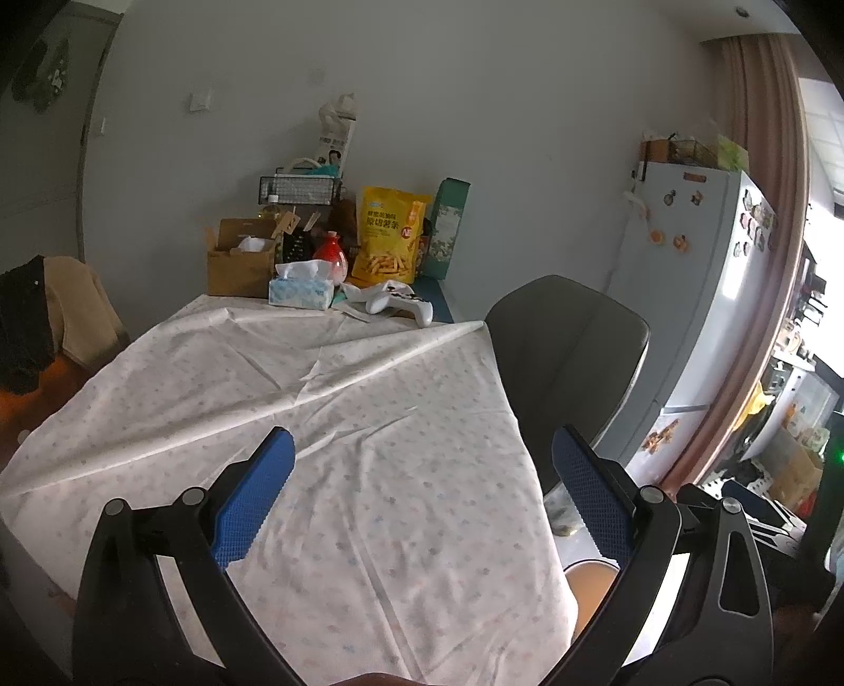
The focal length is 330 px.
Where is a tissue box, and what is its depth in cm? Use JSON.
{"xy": [312, 294], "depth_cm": 66.3}
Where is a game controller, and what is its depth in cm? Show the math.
Pixel: (423, 311)
Edge pixels: (371, 298), (432, 315)
Apparent size = √((432 - 371)² + (315 - 298)²) = 63 px
Real size ≈ 14.2 cm
Depth = focal length × real size / apparent size = 330 × 14.2 / 63 = 74.4 cm
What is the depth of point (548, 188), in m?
1.048
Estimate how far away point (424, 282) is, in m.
1.034
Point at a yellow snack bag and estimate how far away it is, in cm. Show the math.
Pixel: (391, 215)
Edge pixels: (359, 232), (419, 241)
Apparent size = √((419 - 359)² + (241 - 232)²) = 61 px
Real size ≈ 17.6 cm
Depth = focal length × real size / apparent size = 330 × 17.6 / 61 = 95.2 cm
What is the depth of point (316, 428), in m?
0.382
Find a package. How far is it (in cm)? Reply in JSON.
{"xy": [452, 193], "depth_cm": 98.4}
